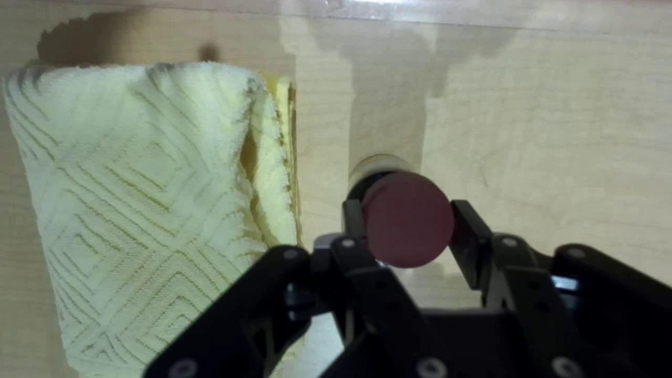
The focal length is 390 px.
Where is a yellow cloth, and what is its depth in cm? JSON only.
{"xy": [157, 151], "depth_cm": 20.7}
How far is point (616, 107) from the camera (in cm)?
23.8
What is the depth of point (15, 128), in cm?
21.5
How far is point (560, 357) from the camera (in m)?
0.07
